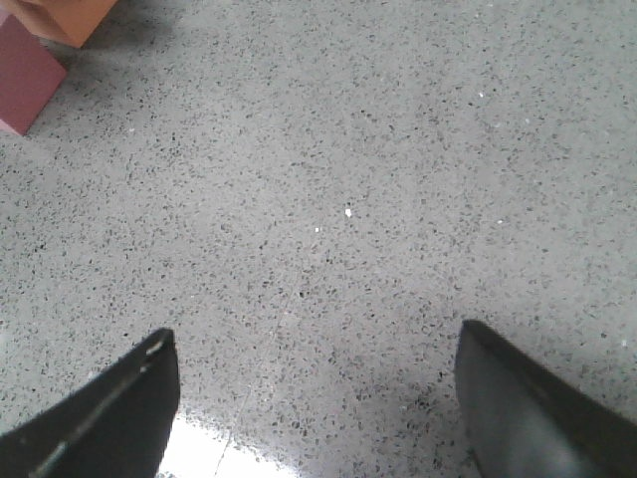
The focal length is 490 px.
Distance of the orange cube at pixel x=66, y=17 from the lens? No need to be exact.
Depth: 14 inches.

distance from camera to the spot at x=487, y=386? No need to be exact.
Somewhere near 4 inches.

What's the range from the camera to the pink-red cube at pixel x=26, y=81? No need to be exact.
About 13 inches from the camera.

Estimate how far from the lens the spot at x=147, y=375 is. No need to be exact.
Maybe 4 inches.

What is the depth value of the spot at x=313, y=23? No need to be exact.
Around 14 inches.

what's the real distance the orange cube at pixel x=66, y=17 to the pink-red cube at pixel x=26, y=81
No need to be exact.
2 inches or so.

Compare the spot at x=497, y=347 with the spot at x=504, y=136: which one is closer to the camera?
The spot at x=497, y=347 is in front.

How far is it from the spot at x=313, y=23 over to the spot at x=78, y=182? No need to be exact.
That's roughly 8 inches.

